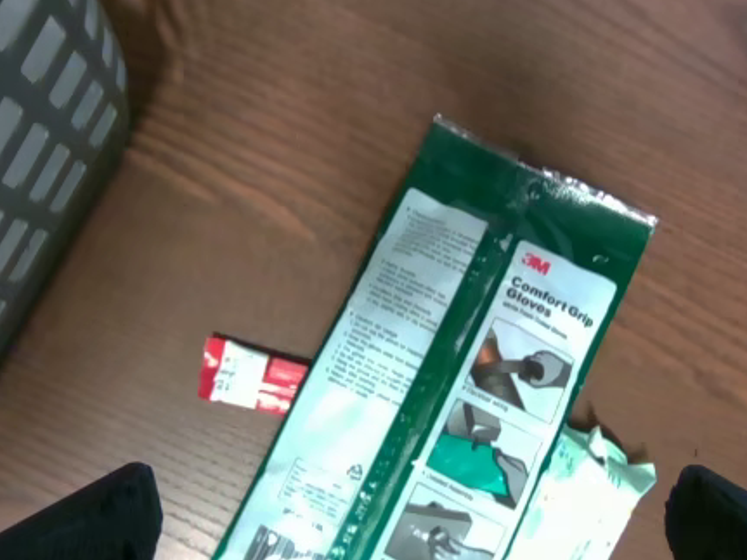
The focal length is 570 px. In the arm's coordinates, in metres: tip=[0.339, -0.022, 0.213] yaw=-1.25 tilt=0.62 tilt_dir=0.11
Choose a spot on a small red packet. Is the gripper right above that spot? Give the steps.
Small red packet: pixel (253, 377)
Spot straight below the gripper: (350, 420)
Error right in the picture ≈ -0.053 m
Error up in the picture ≈ 0.023 m
Picture right, in the arm's axes = (cos(yaw), sin(yaw)) = (cos(-1.25), sin(-1.25)) = (0.315, -0.949)
Picture up, in the arm's axes = (-sin(yaw), cos(yaw)) = (0.949, 0.315)
Move = error right · picture right + error up · picture up = -0.053 · (0.315, -0.949) + 0.023 · (0.949, 0.315) = (0.005, 0.058) m
Goal = tip + move = (0.339, -0.022) + (0.005, 0.058) = (0.344, 0.036) m
Length of the move = √(0.005² + 0.058²) = 0.058 m
Lined up (within 0.02 m)? 0.058 ≥ 0.02, so no
